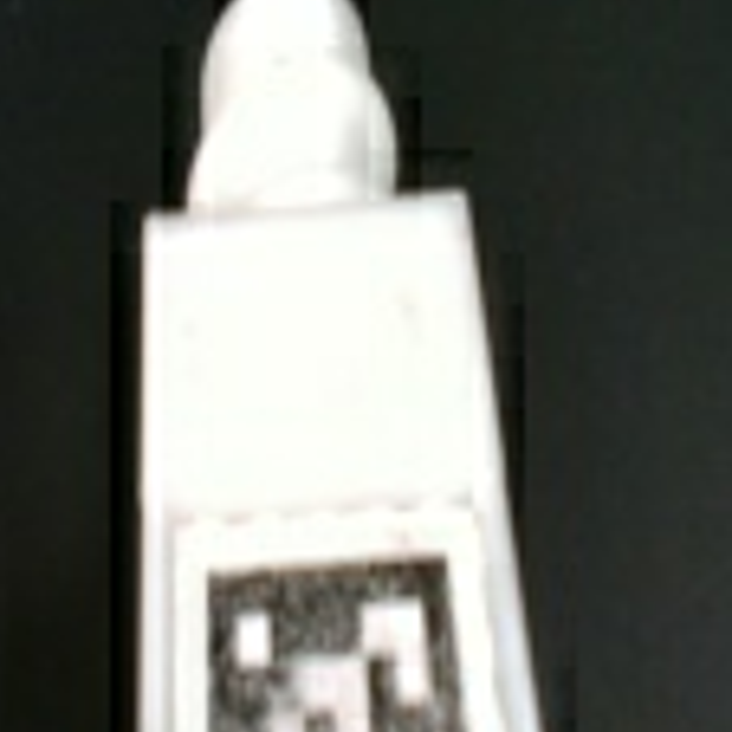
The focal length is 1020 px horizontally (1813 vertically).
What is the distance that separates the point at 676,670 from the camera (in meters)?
0.12

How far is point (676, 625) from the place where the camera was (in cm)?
12.1

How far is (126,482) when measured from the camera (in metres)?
0.12

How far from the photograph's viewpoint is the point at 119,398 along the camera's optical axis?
0.12 m

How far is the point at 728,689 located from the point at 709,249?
3.9 centimetres

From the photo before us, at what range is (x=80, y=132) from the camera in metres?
0.14

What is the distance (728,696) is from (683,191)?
45 millimetres

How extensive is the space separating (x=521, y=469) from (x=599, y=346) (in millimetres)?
16

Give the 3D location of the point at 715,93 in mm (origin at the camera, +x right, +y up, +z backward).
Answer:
(51, 22, -155)

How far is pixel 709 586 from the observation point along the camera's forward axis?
0.408 ft

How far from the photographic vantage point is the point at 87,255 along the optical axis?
12.9 cm

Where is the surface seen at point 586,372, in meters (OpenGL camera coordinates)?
(0.028, 0.000, -0.133)

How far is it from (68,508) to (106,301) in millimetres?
18

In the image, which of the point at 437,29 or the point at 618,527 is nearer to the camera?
the point at 618,527

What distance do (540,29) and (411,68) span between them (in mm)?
21

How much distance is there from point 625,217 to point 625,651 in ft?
0.13

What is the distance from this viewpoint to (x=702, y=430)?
0.435 feet

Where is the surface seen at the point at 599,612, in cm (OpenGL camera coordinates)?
(2.7, -1.6, -12.1)

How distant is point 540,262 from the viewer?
13.9 centimetres
